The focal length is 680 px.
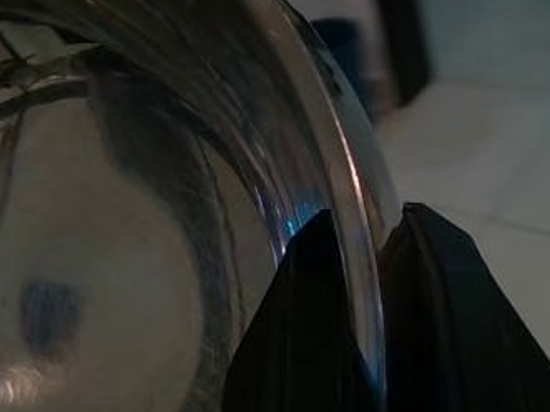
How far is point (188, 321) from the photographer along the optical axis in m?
0.12

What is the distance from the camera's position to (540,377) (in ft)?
0.24

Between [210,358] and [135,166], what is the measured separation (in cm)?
3.9

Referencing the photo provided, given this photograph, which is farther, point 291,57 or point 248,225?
point 248,225

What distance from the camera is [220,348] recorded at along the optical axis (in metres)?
0.12

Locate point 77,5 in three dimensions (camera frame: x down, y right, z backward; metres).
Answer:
(-0.039, -0.038, -0.127)

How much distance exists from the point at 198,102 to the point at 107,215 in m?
0.03

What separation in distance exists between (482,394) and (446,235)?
0.02 m

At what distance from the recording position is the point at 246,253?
0.388 feet

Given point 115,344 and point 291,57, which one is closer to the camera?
point 291,57

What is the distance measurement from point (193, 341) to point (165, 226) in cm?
2.1

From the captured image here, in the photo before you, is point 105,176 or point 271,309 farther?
point 105,176

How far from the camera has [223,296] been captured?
0.395 ft

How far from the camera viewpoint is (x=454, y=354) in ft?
0.23

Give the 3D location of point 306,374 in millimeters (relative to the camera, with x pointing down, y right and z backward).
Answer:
(17, 3, -70)

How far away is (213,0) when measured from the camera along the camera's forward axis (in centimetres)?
9.6

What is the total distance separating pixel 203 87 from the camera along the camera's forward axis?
0.382 feet

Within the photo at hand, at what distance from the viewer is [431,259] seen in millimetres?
79

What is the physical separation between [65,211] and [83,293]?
0.02 metres

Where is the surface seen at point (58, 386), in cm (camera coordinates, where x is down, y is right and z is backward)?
(3.4, -4.2, -13.5)
